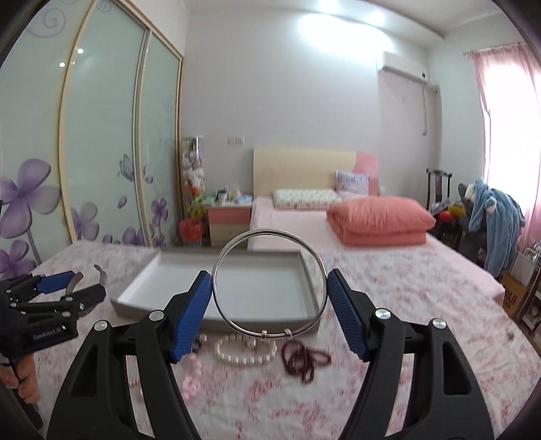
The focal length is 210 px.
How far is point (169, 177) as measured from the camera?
6.655 ft

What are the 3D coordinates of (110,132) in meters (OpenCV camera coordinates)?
(-1.084, -0.593, 1.013)

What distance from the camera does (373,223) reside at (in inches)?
45.21

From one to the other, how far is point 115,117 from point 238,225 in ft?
5.020

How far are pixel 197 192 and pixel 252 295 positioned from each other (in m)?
2.024

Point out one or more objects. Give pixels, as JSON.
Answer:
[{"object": "thin silver bangle", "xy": [316, 267]}]

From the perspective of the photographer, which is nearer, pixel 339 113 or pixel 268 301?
pixel 268 301

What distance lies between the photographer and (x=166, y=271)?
1.309ft

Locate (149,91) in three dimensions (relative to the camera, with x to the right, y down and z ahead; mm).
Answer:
(-1076, -1137, 1368)

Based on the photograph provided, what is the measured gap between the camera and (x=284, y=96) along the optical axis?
207.5cm

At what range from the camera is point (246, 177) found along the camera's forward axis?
7.658 ft

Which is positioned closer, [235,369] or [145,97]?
[235,369]

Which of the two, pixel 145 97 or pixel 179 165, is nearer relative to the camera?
pixel 145 97

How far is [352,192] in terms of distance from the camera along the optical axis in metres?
2.160

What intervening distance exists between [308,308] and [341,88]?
8.396 feet

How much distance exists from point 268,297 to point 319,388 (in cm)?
18.7

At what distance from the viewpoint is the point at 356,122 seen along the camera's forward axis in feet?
7.104

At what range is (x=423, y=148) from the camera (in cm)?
224.8
